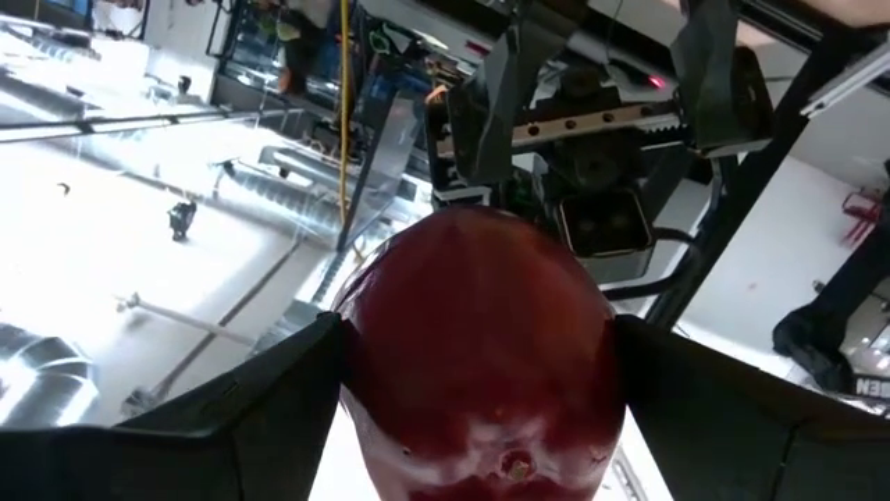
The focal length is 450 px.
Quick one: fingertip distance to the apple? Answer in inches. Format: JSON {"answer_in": 0.8}
